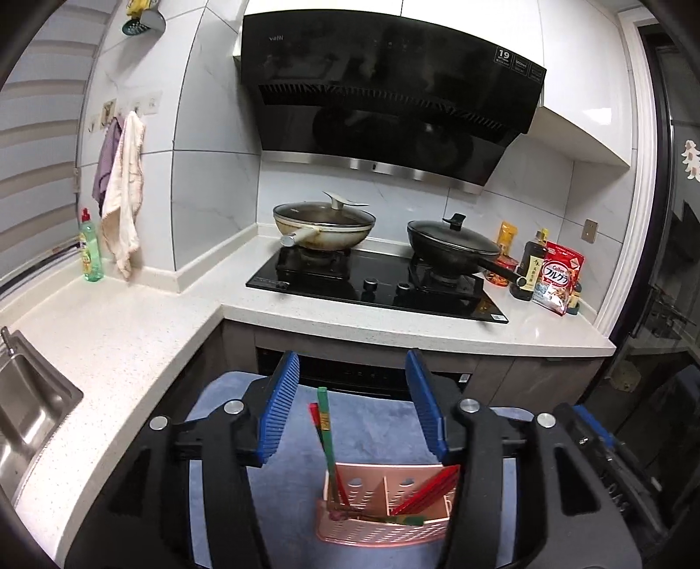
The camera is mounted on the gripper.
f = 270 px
**Which is nearer to us in this shot, pixel column 394, row 184 or pixel column 271, row 103?**
pixel column 271, row 103

**Which one's further back, pixel column 497, row 95 or pixel column 410, row 157?**
pixel column 410, row 157

**From this vantage point, how far off is pixel column 559, row 132? [centimeters] Just the number.**
64.9

**Could you check if pixel column 352, row 272 is closer to the camera than 35 cm? Write 1 for yes and 0 for no.**
0

